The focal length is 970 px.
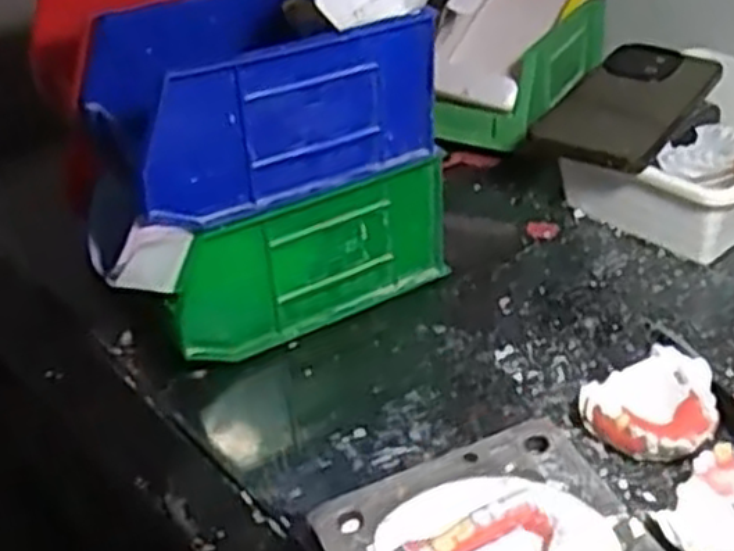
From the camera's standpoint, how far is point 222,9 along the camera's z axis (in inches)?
21.08

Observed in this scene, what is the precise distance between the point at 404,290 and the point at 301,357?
78 millimetres

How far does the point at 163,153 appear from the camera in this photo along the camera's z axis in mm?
460

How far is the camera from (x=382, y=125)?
0.519 meters

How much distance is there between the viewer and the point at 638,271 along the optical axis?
1.909 ft

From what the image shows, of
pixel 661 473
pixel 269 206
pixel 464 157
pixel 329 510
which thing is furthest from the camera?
pixel 464 157

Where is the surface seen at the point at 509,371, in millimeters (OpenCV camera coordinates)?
(77, 51, 519)

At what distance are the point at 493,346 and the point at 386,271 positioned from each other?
0.259 feet

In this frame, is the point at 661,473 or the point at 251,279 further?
the point at 251,279

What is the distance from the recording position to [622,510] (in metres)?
0.391

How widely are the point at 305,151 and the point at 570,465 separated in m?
0.207

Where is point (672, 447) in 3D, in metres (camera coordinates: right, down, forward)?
(0.141, 0.080, 0.444)

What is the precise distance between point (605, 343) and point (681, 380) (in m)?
0.063

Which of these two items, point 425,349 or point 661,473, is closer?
point 661,473

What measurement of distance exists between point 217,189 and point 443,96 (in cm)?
24.5

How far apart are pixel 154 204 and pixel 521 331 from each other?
212mm

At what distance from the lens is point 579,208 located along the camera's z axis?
0.634 metres

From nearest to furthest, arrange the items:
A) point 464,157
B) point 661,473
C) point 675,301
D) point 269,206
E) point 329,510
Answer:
point 329,510
point 661,473
point 269,206
point 675,301
point 464,157

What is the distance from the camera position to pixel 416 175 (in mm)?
545

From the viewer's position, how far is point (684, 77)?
63.7cm

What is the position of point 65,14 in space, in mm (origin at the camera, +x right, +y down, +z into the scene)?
(-175, -153, 578)

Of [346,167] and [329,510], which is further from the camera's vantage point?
[346,167]

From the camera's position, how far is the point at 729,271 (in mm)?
575
